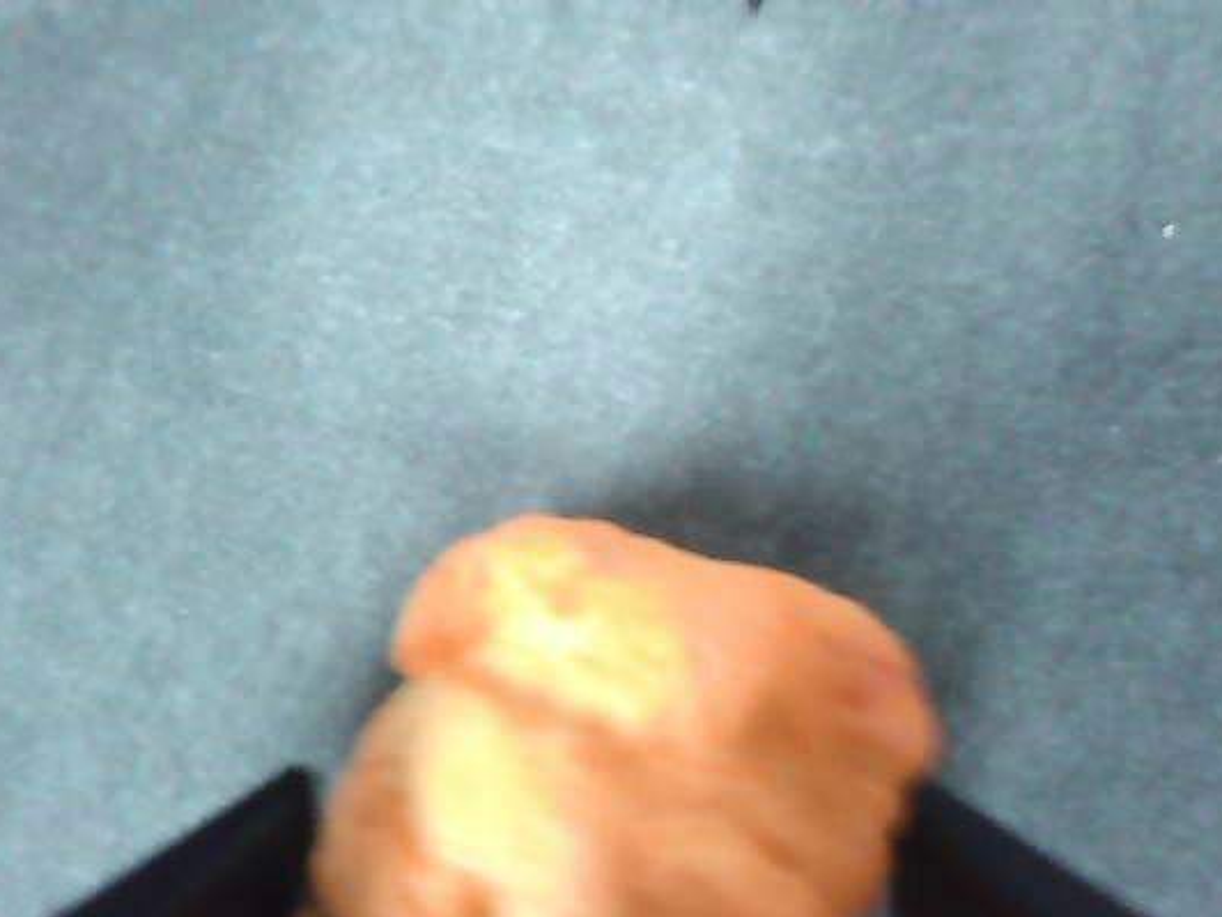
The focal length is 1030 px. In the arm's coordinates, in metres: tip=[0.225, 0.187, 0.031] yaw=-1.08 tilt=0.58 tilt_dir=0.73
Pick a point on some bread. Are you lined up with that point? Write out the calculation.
Bread: at (621, 692)
Going straight down, the gripper lands at: (600, 797)
Gap right in the image ≈ 0.006 m
Gap up in the image ≈ 0.011 m
Image right, in the arm's axes = (cos(yaw), sin(yaw)) = (cos(-1.08), sin(-1.08)) = (0.471, -0.882)
Image up, in the arm's axes = (-sin(yaw), cos(yaw)) = (0.882, 0.471)
Move = gap right * image right + gap up * image up = 0.006 * (0.471, -0.882) + 0.011 * (0.882, 0.471) = (0.013, 0.000) m
New position = tip + move = (0.225, 0.187) + (0.013, 0.000) = (0.238, 0.187) m
Distance to move = sqrt(0.013^2 + 0.000^2) = 0.013 m
Lined up (within 0.02 m)? 0.013 < 0.02, so yes
